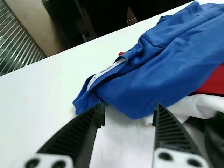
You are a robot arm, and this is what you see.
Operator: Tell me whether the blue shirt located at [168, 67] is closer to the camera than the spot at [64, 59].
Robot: yep
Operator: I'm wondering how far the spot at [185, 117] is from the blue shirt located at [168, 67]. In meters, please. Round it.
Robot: approx. 0.07 m
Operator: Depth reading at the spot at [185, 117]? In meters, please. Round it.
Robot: approx. 0.20 m
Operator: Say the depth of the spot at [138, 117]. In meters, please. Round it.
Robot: approx. 0.20 m
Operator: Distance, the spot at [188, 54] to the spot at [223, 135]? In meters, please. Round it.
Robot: approx. 0.09 m
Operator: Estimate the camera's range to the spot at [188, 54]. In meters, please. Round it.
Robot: approx. 0.19 m
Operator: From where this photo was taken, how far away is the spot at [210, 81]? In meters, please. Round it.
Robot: approx. 0.17 m
